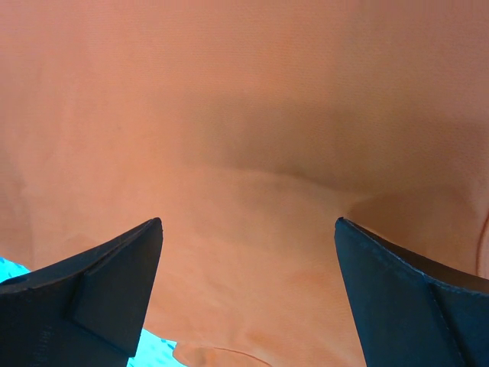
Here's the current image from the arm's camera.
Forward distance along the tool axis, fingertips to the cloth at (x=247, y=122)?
4.3 cm
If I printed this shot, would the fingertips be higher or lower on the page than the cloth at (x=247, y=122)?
lower
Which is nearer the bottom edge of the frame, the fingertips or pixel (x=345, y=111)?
the fingertips
